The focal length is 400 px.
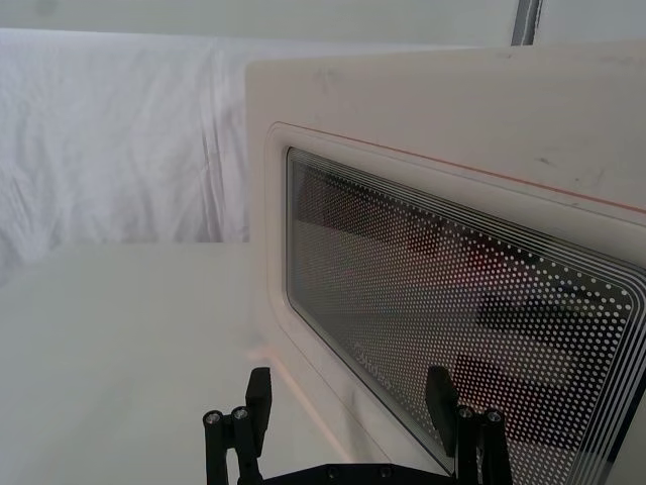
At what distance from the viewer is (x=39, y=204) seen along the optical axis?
663mm

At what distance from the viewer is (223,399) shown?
0.33 metres

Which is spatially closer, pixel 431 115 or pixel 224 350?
pixel 431 115

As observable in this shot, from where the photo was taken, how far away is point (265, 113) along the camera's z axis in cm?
28.8

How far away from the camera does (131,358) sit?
380 millimetres

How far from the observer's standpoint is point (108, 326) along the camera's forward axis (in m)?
0.42

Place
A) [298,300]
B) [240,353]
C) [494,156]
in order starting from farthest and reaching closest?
[240,353] → [298,300] → [494,156]

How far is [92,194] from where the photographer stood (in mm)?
664

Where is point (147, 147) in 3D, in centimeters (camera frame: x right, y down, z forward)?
(-28.8, -15.6, 64.5)

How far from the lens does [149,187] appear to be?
0.67m

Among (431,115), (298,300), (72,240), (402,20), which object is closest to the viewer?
(431,115)

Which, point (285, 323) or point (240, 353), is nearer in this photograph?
point (285, 323)

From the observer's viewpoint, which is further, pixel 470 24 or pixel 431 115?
pixel 470 24

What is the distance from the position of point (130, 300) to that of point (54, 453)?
0.681 feet

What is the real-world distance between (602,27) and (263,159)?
93.6 centimetres

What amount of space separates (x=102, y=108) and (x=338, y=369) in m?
0.58

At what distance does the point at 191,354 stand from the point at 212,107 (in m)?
0.41

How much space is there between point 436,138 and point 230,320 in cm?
33.6

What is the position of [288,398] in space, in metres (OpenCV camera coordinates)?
(-0.031, 0.130, 0.334)

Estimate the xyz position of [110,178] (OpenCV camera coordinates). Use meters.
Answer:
(-0.356, -0.108, 0.657)

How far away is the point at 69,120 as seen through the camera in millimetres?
621

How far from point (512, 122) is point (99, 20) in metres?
0.89

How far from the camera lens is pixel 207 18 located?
30.96 inches
